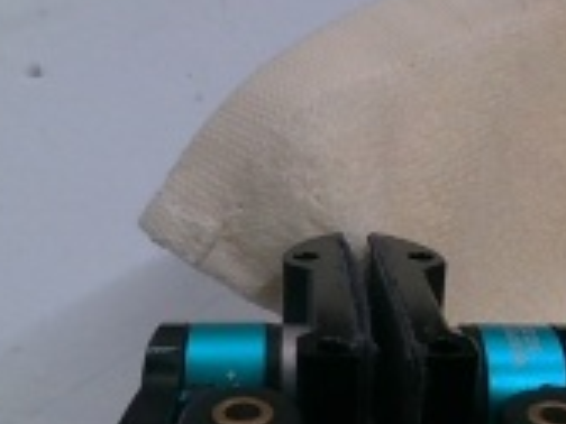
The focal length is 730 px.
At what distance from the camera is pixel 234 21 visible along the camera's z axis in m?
0.290

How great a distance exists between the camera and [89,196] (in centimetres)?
22.6

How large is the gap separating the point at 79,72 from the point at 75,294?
9.4 cm

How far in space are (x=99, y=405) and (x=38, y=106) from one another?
11.3cm

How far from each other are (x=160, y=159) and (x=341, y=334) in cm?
16.5

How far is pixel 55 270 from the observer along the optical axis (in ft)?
0.682

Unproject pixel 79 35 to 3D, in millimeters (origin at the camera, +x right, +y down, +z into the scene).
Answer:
(-75, -65, 275)

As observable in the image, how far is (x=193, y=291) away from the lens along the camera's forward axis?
0.209 meters

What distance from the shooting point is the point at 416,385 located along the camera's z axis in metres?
0.080

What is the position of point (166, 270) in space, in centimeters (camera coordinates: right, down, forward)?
(-3.4, 1.7, 21.2)

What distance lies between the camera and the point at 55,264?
20.9cm

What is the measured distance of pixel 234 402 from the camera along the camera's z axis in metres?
0.074

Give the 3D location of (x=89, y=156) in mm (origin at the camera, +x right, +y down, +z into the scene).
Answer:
(-62, -18, 237)

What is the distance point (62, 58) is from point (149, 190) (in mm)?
69

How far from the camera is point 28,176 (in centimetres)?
22.9

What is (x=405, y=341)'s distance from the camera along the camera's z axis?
0.273ft
